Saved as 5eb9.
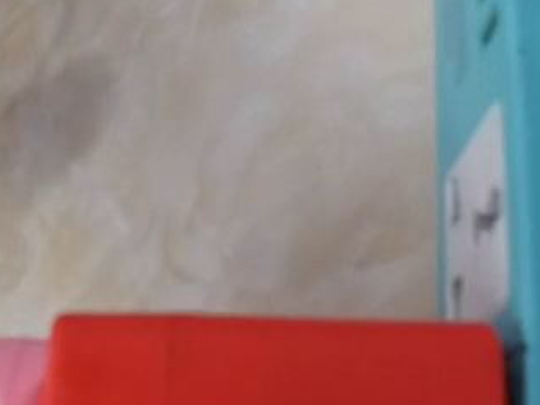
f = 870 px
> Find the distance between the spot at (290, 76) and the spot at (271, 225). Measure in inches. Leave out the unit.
1.7
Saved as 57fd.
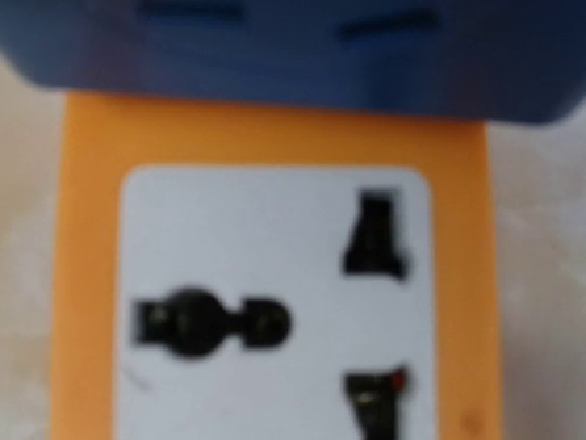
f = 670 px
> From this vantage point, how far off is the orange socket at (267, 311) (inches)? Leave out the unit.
2.6
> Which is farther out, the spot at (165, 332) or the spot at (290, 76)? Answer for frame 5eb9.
spot at (290, 76)
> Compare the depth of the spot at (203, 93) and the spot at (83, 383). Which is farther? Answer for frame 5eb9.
spot at (203, 93)
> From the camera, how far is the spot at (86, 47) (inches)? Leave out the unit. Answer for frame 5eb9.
11.9
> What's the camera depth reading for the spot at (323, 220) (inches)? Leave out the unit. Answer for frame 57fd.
2.6
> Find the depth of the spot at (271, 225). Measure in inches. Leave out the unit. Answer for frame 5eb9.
8.8
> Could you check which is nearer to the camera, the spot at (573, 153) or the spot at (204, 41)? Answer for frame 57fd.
spot at (204, 41)
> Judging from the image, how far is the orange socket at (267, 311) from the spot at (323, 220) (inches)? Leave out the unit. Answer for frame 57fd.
0.4
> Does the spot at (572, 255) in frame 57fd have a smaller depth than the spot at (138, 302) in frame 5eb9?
Yes.
